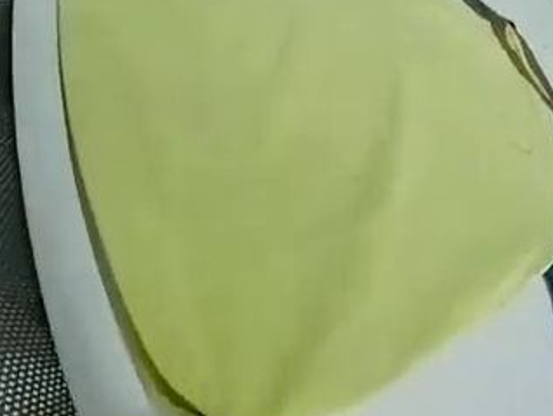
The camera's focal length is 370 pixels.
Camera-to-surface at (484, 201) range (centimetres)?
Answer: 19.5 centimetres
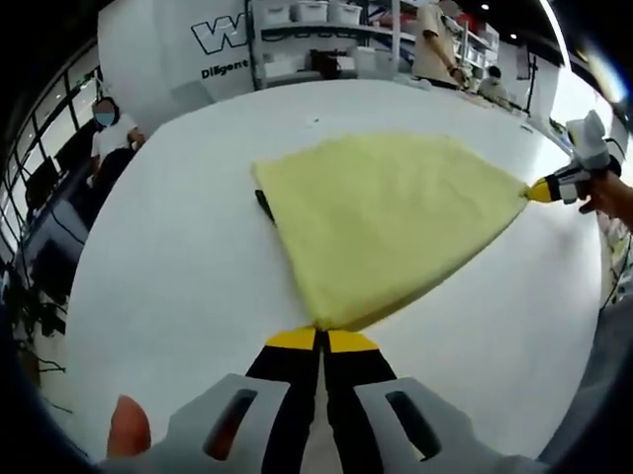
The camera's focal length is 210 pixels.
Camera-to-surface at (366, 194) range (centimetres)?
Answer: 19.4 centimetres
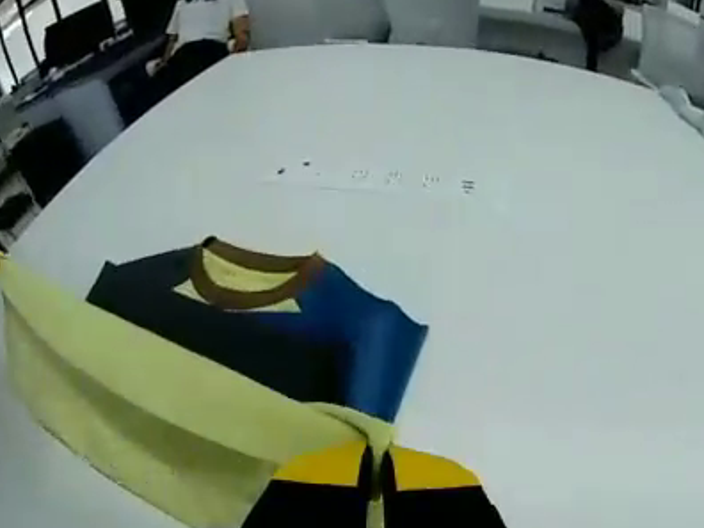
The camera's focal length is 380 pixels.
Camera-to-surface at (472, 144) range (centimetres)?
Answer: 46.3 centimetres
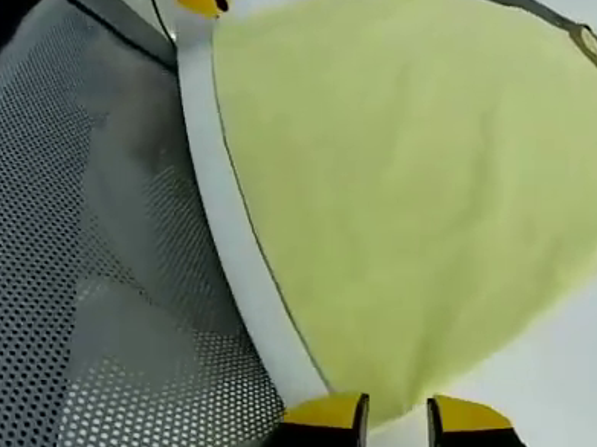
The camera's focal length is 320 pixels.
Camera-to-surface at (509, 212) range (centimetres)?
Answer: 16.1 centimetres
